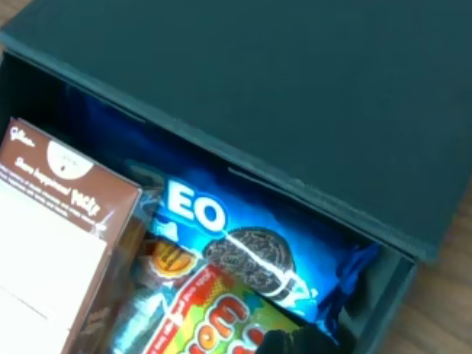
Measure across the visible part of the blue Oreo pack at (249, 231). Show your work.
True size ≈ 15.3 cm
Edges: (78, 137), (353, 289)
Size in pixels = √((353 − 78)² + (289 − 137)²) = 314 px
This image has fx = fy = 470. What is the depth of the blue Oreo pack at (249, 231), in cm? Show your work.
Depth = focal length × true size ÷ size in pixels = 470 × 15.3 ÷ 314 = 22.9 cm
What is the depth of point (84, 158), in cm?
20.7
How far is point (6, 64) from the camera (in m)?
0.205
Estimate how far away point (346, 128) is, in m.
0.180
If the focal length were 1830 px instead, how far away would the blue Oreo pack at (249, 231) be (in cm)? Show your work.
Depth = focal length × true size ÷ size in pixels = 1830 × 15.3 ÷ 314 = 89.2 cm
